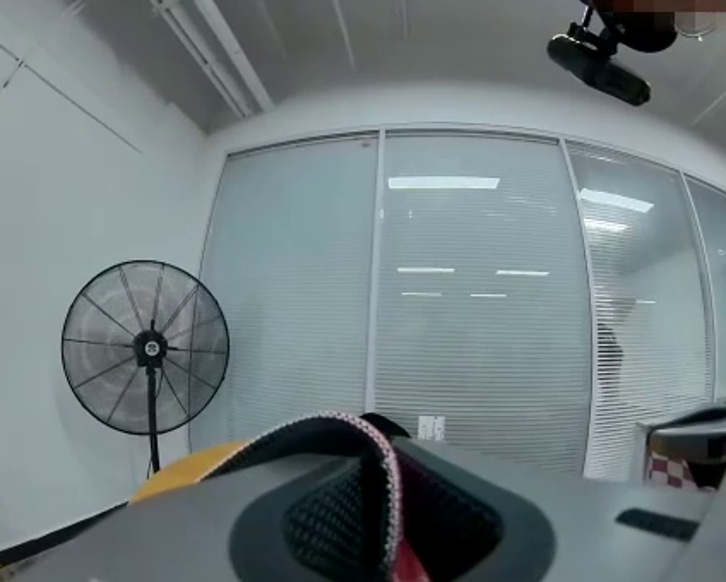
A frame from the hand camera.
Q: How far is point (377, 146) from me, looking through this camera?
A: 1.4 meters
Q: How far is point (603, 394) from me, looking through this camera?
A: 0.9 meters
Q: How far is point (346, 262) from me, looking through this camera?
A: 1.2 meters
